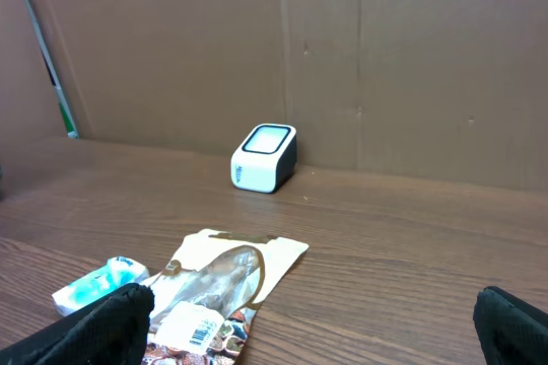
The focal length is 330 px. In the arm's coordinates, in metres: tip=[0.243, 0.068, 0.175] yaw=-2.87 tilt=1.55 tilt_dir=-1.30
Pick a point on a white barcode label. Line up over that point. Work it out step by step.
White barcode label: pixel (196, 326)
Going straight down, the gripper lands: below the image
Gap right in the image ≈ -0.107 m
Gap up in the image ≈ 0.126 m
Image right, in the arm's axes = (cos(yaw), sin(yaw)) = (cos(-2.87), sin(-2.87)) = (-0.963, -0.268)
Image up, in the arm's axes = (-sin(yaw), cos(yaw)) = (0.268, -0.963)
Move = gap right × image right + gap up × image up = -0.107 × (-0.963, -0.268) + 0.126 × (0.268, -0.963) = (0.137, -0.093) m
Target = tip + move = (0.243, 0.068) + (0.137, -0.093) = (0.380, -0.025) m
Length of the move = √(0.137² + (-0.093)²) = 0.166 m
Already lined up (within 0.02 m)? 0.166 ≥ 0.02, so no
